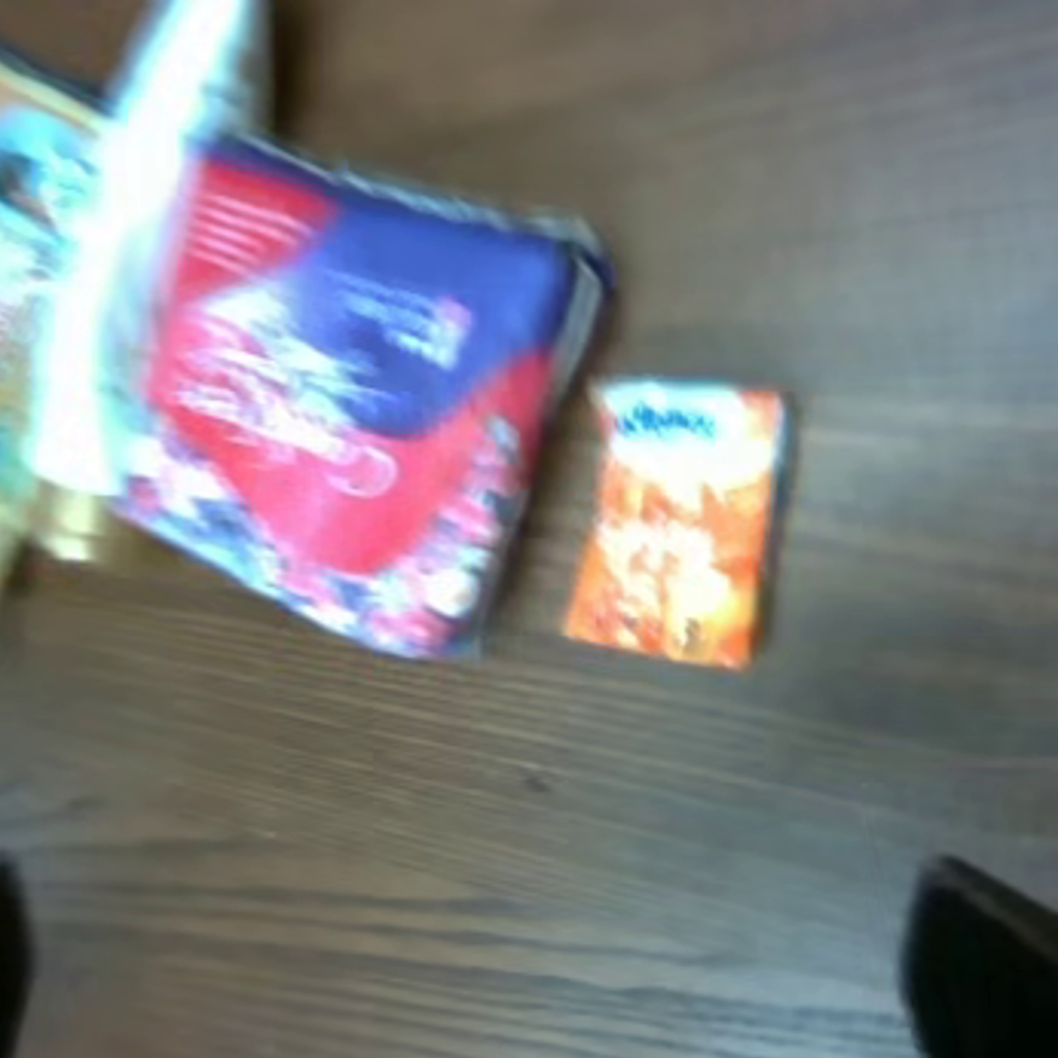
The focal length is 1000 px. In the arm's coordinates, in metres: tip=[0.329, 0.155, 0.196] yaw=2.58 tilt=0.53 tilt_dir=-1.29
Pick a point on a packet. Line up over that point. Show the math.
Packet: pixel (671, 567)
Going straight down, the gripper lands at: (742, 630)
Gap right in the image ≈ -0.019 m
Gap up in the image ≈ 0.017 m
Image right, in the arm's axes = (cos(yaw), sin(yaw)) = (cos(2.58), sin(2.58)) = (-0.846, 0.533)
Image up, in the arm's axes = (-sin(yaw), cos(yaw)) = (-0.533, -0.846)
Move = gap right · image right + gap up · image up = -0.019 · (-0.846, 0.533) + 0.017 · (-0.533, -0.846) = (0.007, -0.025) m
New position = tip + move = (0.329, 0.155) + (0.007, -0.025) = (0.336, 0.130) m
Length of the move = √(0.007² + (-0.025)²) = 0.026 m
Lined up before the move (within 0.02 m)? 0.026 ≥ 0.02, so no
